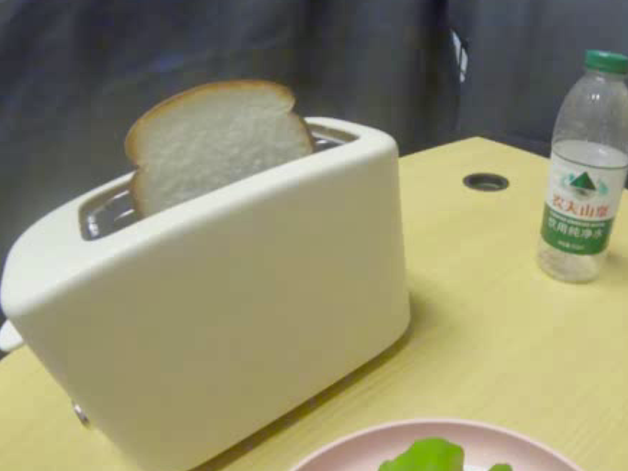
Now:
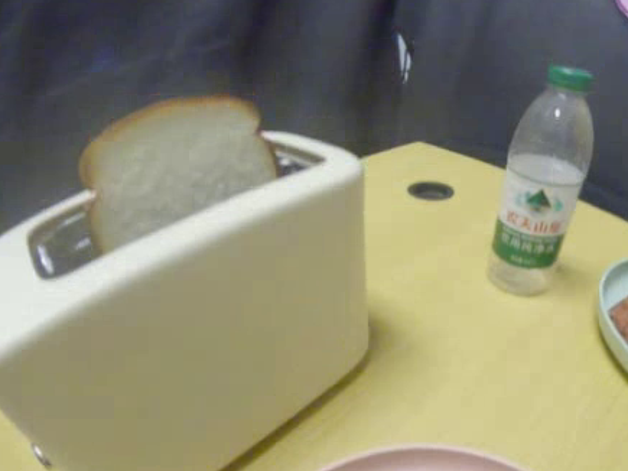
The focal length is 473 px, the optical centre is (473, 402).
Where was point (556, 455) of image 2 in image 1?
[594, 442]
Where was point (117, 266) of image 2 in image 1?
[153, 227]
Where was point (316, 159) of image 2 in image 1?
[350, 138]
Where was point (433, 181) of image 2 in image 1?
[489, 173]
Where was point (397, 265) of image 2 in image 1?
[445, 249]
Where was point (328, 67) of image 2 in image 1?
[384, 64]
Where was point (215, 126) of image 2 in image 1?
[251, 106]
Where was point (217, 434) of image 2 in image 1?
[248, 400]
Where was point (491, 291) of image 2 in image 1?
[539, 276]
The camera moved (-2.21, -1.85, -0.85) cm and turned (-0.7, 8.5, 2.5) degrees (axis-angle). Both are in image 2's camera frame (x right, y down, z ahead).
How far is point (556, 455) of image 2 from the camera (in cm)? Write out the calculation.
Same point in image 1: (594, 442)
Lens distortion: too large to triangulate
Depth by eye ~ 32.0 cm
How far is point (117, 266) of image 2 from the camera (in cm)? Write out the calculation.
Same point in image 1: (153, 227)
Lens distortion: too large to triangulate
Depth by eye ~ 13.4 cm
